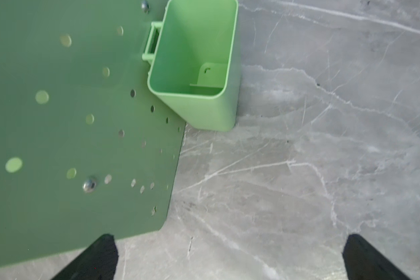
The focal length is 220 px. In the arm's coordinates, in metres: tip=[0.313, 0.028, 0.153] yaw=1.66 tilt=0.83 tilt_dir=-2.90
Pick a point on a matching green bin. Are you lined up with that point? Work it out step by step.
Matching green bin: pixel (211, 113)
Where the gripper would land if lowered vertically: (254, 221)
Offset right in the image: about -0.028 m
Offset up in the image: about 0.085 m
Image right, in the arm's axes = (cos(yaw), sin(yaw)) = (cos(1.66), sin(1.66)) = (-0.089, 0.996)
Image up, in the arm's axes = (-sin(yaw), cos(yaw)) = (-0.996, -0.089)
Move = offset right * image right + offset up * image up = -0.028 * (-0.089, 0.996) + 0.085 * (-0.996, -0.089) = (-0.082, -0.035) m
New position = tip + move = (0.313, 0.028) + (-0.082, -0.035) = (0.231, -0.007) m
Length of the move = sqrt((-0.082)^2 + (-0.035)^2) = 0.089 m
Lined up (within 0.02 m)? 0.089 >= 0.02, so no
